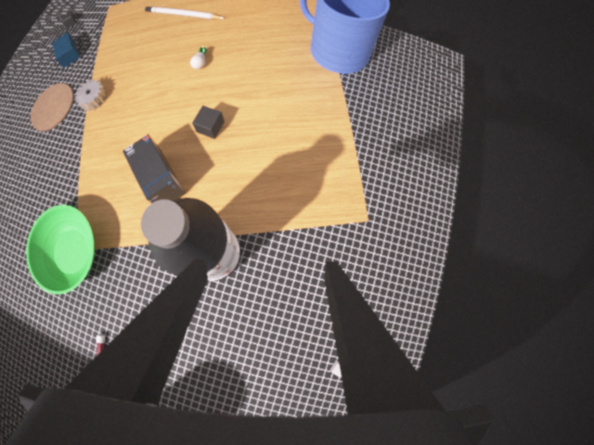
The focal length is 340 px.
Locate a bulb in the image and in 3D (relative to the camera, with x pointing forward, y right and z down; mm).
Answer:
[199, 58], at (408, -132, -225)

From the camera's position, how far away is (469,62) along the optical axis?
4.279 ft

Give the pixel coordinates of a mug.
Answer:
[345,33]

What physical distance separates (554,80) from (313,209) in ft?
6.092

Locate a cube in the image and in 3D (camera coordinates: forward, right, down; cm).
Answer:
[208, 121], at (38.1, -10.6, -12.1)

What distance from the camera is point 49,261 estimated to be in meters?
0.353

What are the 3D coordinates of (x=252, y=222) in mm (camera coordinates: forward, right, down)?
(388, -51, -1)

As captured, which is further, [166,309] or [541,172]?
[541,172]

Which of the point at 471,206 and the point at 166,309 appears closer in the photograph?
the point at 166,309

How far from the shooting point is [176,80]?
42.2 centimetres

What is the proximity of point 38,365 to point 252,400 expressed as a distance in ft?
0.986

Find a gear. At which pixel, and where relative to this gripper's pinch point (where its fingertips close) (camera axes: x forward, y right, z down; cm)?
[91,95], offset (23.3, -27.5, -20.5)

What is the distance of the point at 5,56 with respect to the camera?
119.8 cm

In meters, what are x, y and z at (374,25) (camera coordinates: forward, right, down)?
(0.345, 0.094, -0.234)

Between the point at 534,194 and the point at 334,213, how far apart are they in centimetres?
126.3

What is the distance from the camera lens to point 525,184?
119.7 centimetres

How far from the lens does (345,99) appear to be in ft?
1.407

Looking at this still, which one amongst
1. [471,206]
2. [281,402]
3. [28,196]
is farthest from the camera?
[471,206]

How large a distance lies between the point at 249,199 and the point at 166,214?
0.639ft

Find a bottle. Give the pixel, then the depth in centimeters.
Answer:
[197,240], 22.9 centimeters

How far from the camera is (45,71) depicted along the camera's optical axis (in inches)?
16.46

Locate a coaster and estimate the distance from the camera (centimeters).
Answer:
(52, 107), 40.1 centimeters

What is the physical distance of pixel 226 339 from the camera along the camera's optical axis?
0.360 meters
